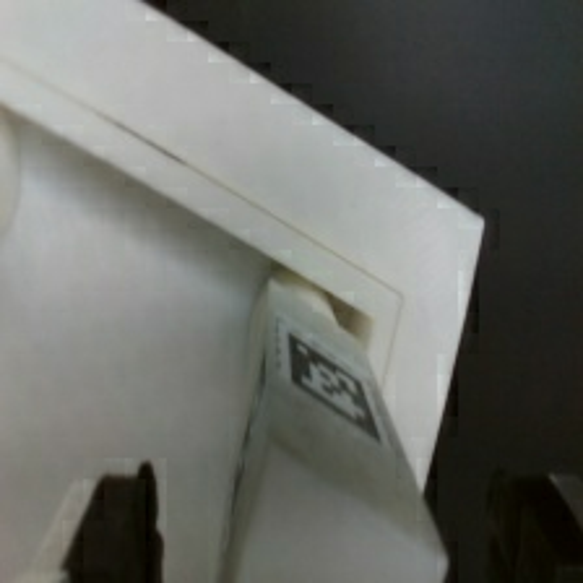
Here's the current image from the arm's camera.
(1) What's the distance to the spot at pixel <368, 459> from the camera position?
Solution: It's about 0.074 meters away.
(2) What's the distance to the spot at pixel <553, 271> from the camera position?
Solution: It's about 0.160 meters away.
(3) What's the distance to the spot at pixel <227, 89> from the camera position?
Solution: It's about 0.115 meters away.
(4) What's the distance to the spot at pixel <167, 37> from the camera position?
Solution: It's about 0.112 meters away.
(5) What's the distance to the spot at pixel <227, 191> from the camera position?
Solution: It's about 0.118 meters away.
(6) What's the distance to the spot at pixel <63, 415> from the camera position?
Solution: It's about 0.149 meters away.
